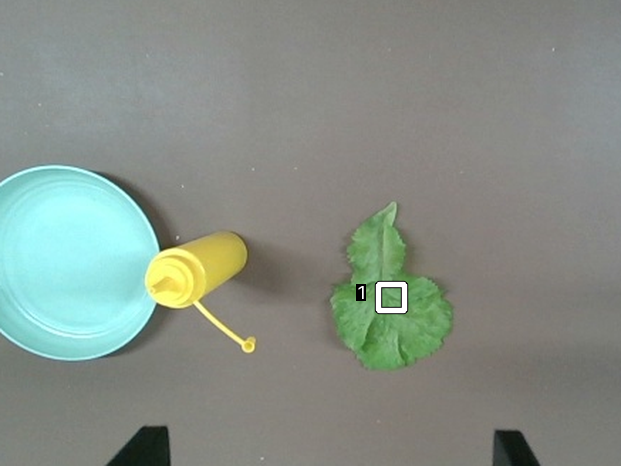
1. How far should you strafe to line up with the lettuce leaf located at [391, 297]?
Measured left/right from the fingertips, the lettuce leaf located at [391, 297] sits 3.3 cm right.
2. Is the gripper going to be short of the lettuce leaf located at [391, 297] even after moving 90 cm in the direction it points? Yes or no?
no
